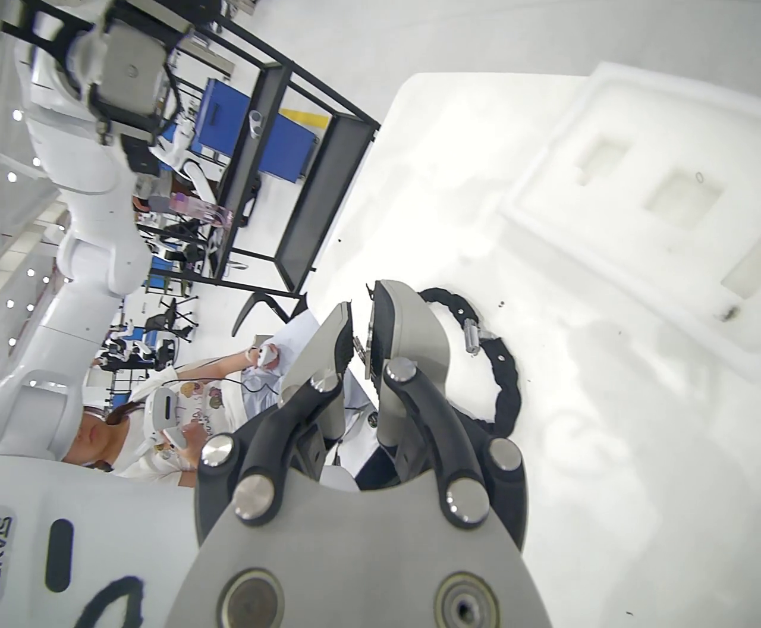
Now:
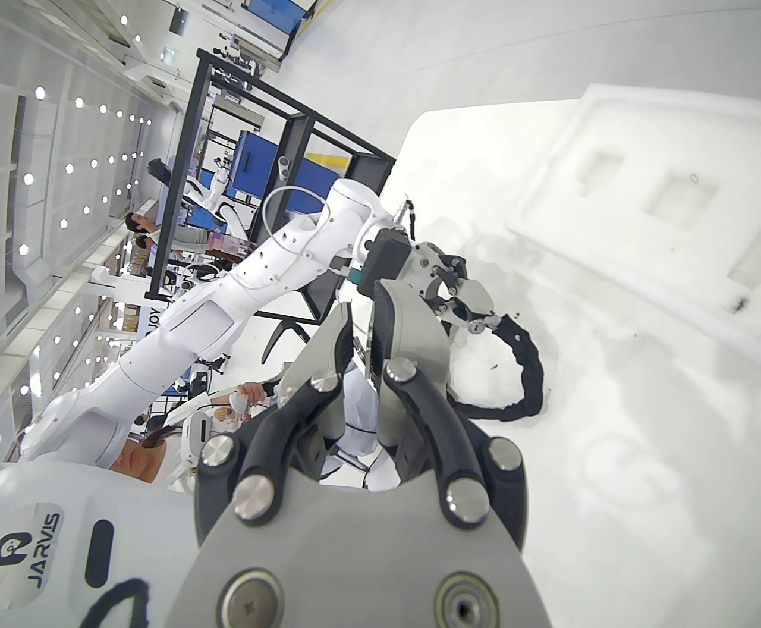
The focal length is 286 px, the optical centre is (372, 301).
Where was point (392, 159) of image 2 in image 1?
[376, 124]
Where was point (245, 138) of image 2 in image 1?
[213, 87]
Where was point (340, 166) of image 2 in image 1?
[319, 126]
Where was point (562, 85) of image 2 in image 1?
[556, 59]
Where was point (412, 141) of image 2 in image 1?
[400, 105]
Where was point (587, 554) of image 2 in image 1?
[554, 539]
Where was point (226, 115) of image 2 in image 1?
[191, 59]
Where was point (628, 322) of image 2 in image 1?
[614, 320]
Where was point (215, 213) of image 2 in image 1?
[179, 170]
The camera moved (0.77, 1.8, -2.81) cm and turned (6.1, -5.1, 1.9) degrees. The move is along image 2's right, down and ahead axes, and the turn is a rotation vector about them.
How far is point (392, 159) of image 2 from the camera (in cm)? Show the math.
In image 1: (376, 124)
Lens distortion: small
Corrected for the turn = (376, 124) rotated by (-6.1, 5.1, -1.9) degrees = (396, 163)
Disparity in x = 396 − 392 = 4 px, too small to triangulate
Estimated depth ≈ 110.6 cm
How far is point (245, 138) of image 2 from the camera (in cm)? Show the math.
In image 1: (213, 87)
Lens distortion: too large to triangulate
Estimated depth ≈ 185.9 cm
